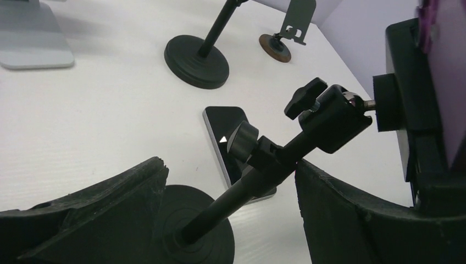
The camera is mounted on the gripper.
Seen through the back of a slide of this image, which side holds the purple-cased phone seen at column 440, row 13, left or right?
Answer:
left
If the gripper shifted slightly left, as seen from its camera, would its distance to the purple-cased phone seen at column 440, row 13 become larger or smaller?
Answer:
larger
